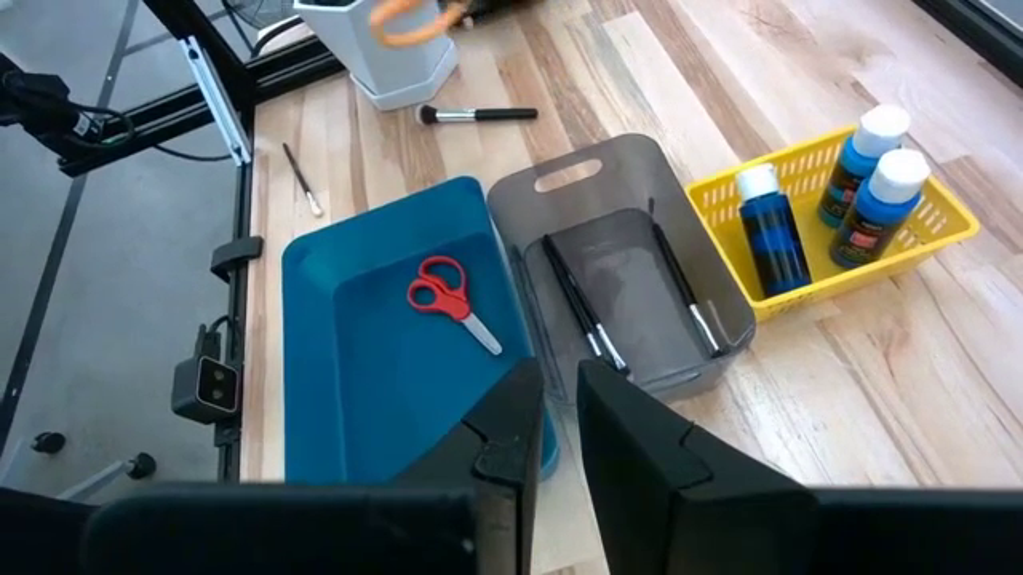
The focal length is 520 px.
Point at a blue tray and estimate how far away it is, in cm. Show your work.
Pixel: (389, 368)
Edges: (284, 373), (516, 299)
Span in pixels = √((516 − 284)² + (373 − 299)²) = 244 px
Real span ≈ 19.8 cm
Distance = focal length × real span ÷ span in pixels = 520 × 19.8 ÷ 244 = 42.2 cm
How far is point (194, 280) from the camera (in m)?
1.82
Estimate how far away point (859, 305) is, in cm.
37.8
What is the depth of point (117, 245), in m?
2.04
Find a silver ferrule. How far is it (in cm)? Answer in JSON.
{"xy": [445, 114], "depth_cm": 58.0}
